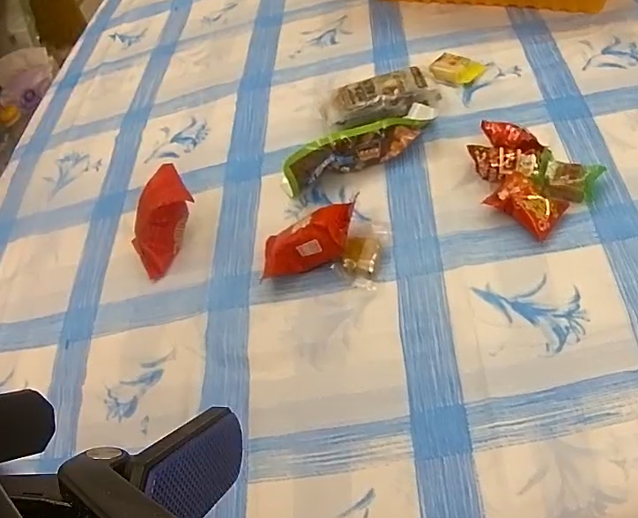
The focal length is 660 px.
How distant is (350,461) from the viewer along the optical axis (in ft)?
1.03

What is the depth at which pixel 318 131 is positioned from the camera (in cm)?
48.5

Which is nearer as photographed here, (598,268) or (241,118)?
(598,268)

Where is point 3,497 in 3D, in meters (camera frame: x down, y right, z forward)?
(0.030, -0.042, 0.075)

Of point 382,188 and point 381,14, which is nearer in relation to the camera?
point 382,188

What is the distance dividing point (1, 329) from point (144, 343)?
0.460 feet

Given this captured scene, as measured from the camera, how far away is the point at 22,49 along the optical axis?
131.2cm

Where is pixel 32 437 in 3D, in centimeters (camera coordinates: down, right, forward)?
(5.2, -8.9, 18.1)

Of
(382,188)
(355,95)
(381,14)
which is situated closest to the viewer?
(382,188)

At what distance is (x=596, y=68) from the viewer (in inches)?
17.72

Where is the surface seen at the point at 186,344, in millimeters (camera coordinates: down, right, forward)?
(51, -81, 391)

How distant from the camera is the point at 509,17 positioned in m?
0.52

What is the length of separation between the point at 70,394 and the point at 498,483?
0.868ft

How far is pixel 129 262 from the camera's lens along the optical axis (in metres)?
0.45

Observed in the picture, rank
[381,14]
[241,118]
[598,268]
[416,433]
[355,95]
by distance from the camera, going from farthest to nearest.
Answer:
[381,14], [241,118], [355,95], [598,268], [416,433]

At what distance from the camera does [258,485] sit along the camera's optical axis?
12.59 inches

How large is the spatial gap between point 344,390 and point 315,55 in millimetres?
326

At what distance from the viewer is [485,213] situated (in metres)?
0.39

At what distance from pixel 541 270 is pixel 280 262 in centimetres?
15.0

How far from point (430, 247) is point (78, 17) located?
4.385 feet

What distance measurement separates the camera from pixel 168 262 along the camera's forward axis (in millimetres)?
438

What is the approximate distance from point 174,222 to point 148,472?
1.127 ft

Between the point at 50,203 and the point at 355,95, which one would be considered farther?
the point at 50,203
